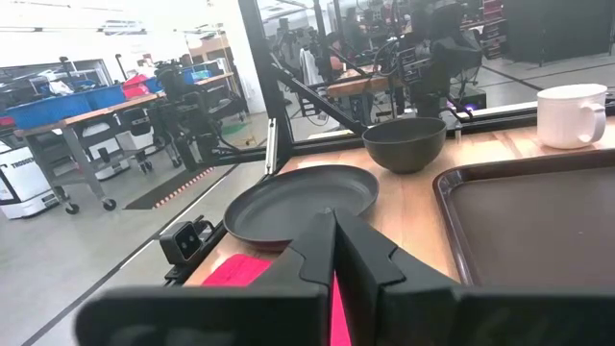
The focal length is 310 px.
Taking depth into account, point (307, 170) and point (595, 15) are 5.8m apart.
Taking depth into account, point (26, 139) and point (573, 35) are 7.2m apart.
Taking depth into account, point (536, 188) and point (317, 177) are 0.3m apart.
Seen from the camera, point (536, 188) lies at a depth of 0.4m.
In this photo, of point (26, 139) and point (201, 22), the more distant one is point (201, 22).
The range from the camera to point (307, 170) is 0.6m.
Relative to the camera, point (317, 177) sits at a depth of 0.6m.
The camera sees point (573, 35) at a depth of 4.4m.
